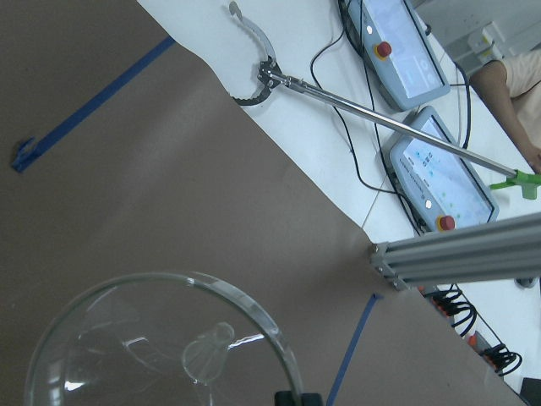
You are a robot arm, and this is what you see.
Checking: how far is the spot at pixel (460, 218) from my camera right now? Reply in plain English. About 30.8 inches from the camera.
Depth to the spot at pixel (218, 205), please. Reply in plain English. The spot at pixel (218, 205) sits about 17.2 inches away.
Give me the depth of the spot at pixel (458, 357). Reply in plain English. Maybe 22.7 inches.
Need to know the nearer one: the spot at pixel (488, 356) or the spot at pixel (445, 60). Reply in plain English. The closer one is the spot at pixel (488, 356).
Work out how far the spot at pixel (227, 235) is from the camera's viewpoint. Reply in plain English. The depth is 17.1 inches.
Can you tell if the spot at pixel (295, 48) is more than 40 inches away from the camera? No
